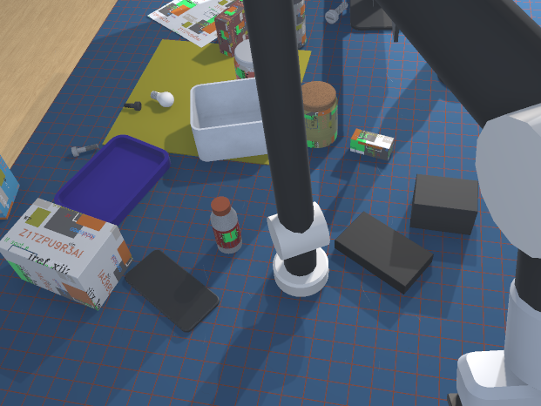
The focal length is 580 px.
Input: What's the distance to the phone at (172, 290) from the camera position?
1) 36.7 inches
2) 22.2 inches
3) 60.7 inches
Output: 1) 36.7 inches
Input: From where this photo was taken, how far away is the bottle at (226, 226)?
1) 36.2 inches
2) 17.7 inches
Output: 1) 36.2 inches
Input: Give me the depth of the point at (261, 144).
1) 25.3 inches
2) 73.0 inches
3) 43.0 inches
Output: 3) 43.0 inches
Input: Tell me the distance from the viewpoint to the bin at (224, 111).
1) 46.7 inches
2) 23.0 inches
3) 11.3 inches
Output: 1) 46.7 inches
